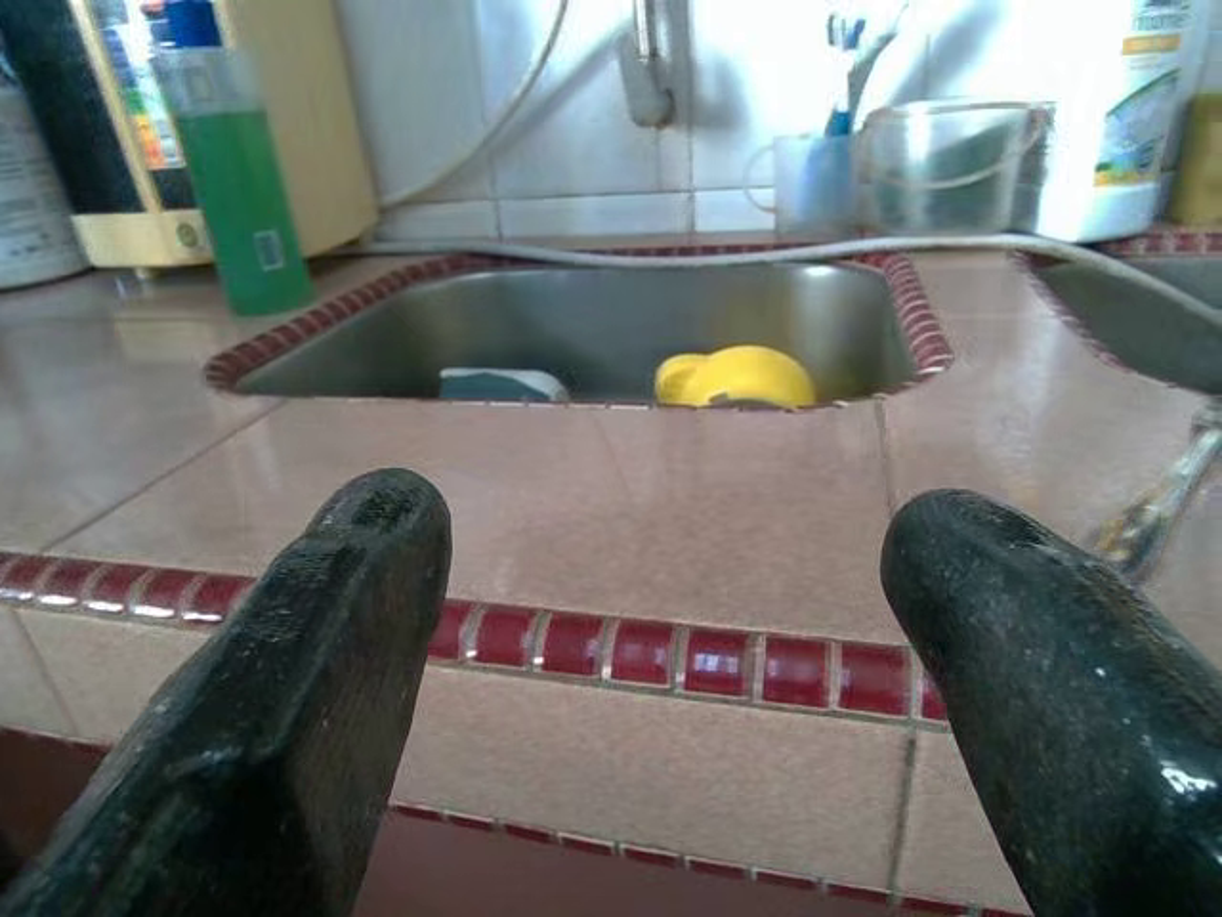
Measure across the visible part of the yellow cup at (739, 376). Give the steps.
Physical size ≈ 11.1 cm
Opposite edges: (655, 374), (808, 378)
Apparent size = sqrt((808 - 655)^2 + (378 - 374)^2) = 153 px
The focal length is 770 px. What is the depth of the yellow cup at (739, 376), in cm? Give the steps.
Depth = focal length * physical size / apparent size = 770 * 11.1 / 153 = 55.9 cm
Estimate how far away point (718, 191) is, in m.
0.687
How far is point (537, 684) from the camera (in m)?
0.204
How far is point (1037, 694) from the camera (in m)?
0.070
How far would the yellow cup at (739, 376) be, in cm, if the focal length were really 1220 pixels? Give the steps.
Depth = focal length * physical size / apparent size = 1220 * 11.1 / 153 = 88.5 cm
